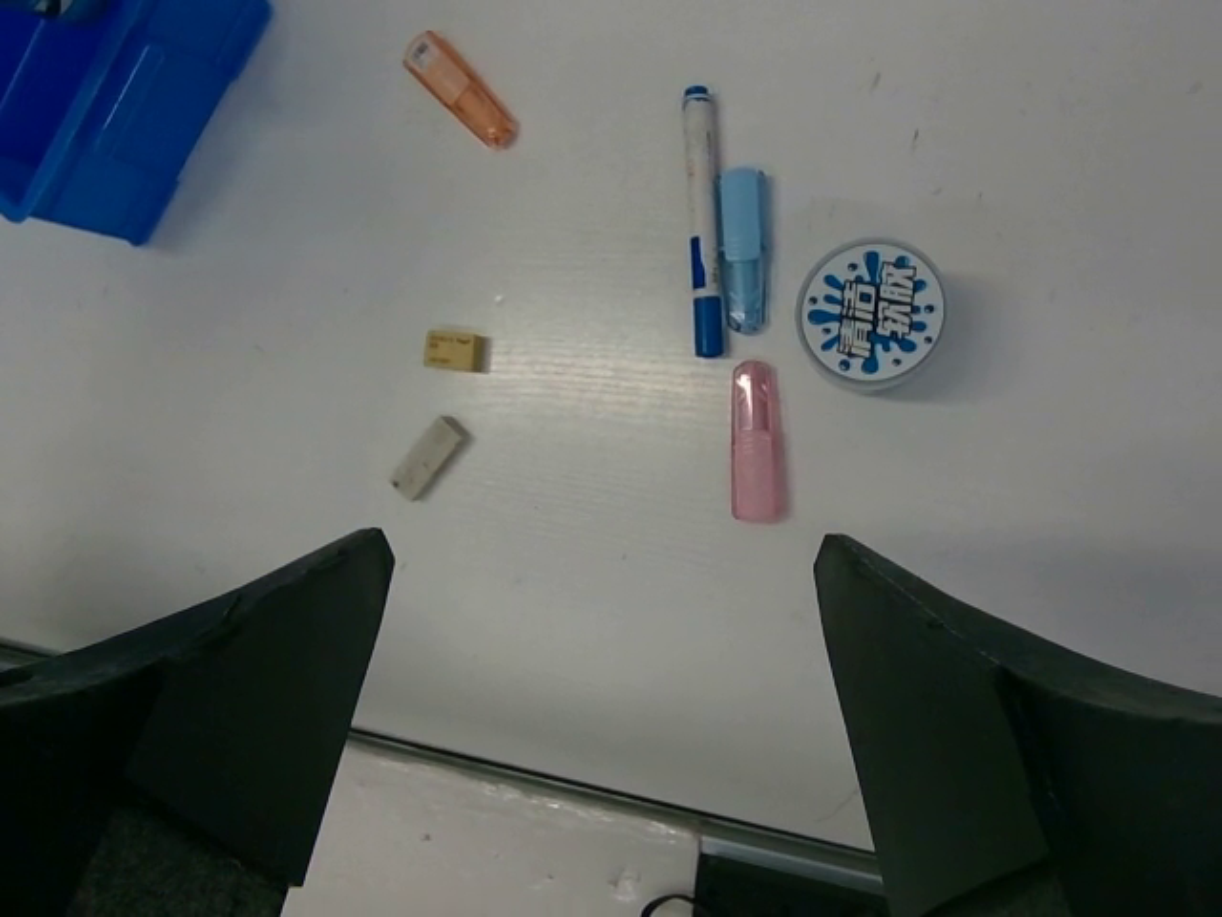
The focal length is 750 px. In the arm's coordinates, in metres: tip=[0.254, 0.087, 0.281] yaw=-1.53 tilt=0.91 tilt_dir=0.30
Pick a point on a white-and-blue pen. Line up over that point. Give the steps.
White-and-blue pen: pixel (697, 100)
Going straight down, the gripper lands at: (770, 488)
Gap right in the image ≈ -0.038 m
Gap up in the image ≈ 0.206 m
Image right, in the arm's axes = (cos(yaw), sin(yaw)) = (cos(-1.53), sin(-1.53)) = (0.041, -0.999)
Image up, in the arm's axes = (-sin(yaw), cos(yaw)) = (0.999, 0.041)
Move = gap right · image right + gap up · image up = -0.038 · (0.041, -0.999) + 0.206 · (0.999, 0.041) = (0.204, 0.046) m
New position = tip + move = (0.254, 0.087) + (0.204, 0.046) = (0.458, 0.133) m
Distance to move = √(0.204² + 0.046²) = 0.209 m
Lined up to begin with (within 0.02 m)? 0.209 ≥ 0.02, so no
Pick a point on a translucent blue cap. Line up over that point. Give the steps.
Translucent blue cap: pixel (745, 186)
Going straight down, the gripper lands at: (770, 488)
Gap right in the image ≈ -0.012 m
Gap up in the image ≈ 0.157 m
Image right, in the arm's axes = (cos(yaw), sin(yaw)) = (cos(-1.53), sin(-1.53)) = (0.041, -0.999)
Image up, in the arm's axes = (-sin(yaw), cos(yaw)) = (0.999, 0.041)
Move = gap right · image right + gap up · image up = -0.012 · (0.041, -0.999) + 0.157 · (0.999, 0.041) = (0.156, 0.018) m
New position = tip + move = (0.254, 0.087) + (0.156, 0.018) = (0.410, 0.105) m
Distance to move = √(0.156² + 0.018²) = 0.157 m
Lined up to begin with (within 0.02 m)? 0.157 ≥ 0.02, so no
